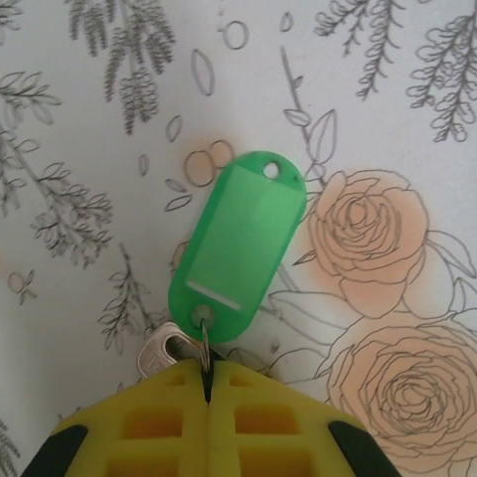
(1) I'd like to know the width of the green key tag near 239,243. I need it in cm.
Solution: ~2.3 centimeters
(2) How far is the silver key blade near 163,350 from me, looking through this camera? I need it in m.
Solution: ~0.104 meters
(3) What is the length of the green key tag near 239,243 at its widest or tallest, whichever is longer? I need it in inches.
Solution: ~1.9 inches
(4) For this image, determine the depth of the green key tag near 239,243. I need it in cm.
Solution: ~9.4 centimeters
